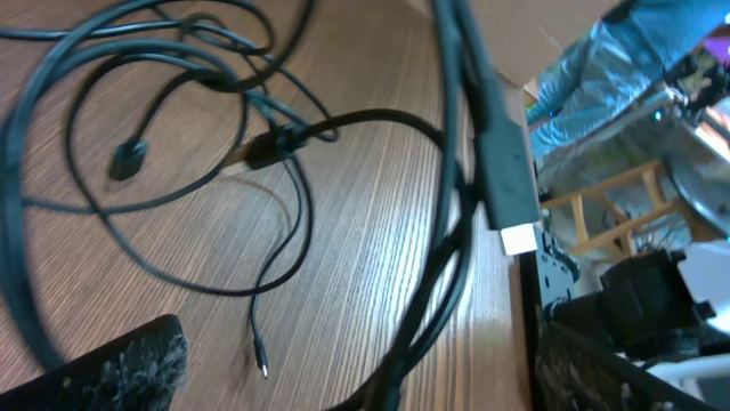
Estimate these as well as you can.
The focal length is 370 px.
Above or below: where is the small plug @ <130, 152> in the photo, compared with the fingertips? above
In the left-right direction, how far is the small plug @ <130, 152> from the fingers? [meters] left: 0.18
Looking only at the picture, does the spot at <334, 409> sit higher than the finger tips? no
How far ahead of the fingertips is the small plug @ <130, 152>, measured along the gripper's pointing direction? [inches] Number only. 8
